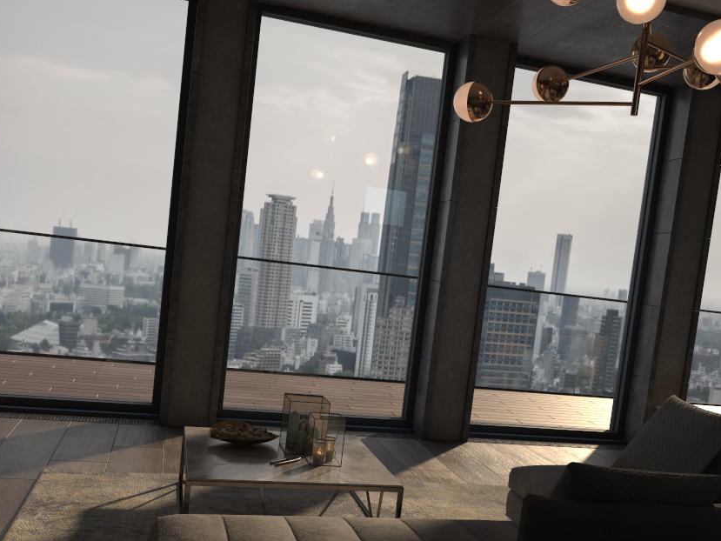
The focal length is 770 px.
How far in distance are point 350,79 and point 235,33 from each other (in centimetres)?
92

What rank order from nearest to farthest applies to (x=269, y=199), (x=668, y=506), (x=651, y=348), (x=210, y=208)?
(x=668, y=506) < (x=210, y=208) < (x=269, y=199) < (x=651, y=348)

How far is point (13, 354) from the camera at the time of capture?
5325mm

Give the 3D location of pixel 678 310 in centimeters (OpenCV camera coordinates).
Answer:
(263, 33, 624)

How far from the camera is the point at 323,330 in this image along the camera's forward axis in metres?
5.82

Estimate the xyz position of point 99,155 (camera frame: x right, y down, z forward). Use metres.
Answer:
(-1.78, -0.78, 5.42)

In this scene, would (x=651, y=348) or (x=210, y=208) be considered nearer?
(x=210, y=208)

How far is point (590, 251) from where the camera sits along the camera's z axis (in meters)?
6.33

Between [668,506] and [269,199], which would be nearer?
[668,506]

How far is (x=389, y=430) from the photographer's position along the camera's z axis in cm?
585

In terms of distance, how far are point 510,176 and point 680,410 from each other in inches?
114

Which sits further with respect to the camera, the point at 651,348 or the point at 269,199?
the point at 651,348

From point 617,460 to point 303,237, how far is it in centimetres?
290

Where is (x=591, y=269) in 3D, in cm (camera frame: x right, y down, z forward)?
(192, -1, 633)

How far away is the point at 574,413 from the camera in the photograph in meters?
6.35

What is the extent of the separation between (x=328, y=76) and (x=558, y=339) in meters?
2.78

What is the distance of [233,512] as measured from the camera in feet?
11.8

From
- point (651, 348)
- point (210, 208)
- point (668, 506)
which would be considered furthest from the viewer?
point (651, 348)

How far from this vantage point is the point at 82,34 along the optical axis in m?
5.37

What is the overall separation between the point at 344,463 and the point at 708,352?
4382mm

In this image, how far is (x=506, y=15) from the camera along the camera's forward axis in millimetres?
5211

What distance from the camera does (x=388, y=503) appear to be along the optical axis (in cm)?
399

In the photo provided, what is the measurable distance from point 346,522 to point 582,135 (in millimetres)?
4527
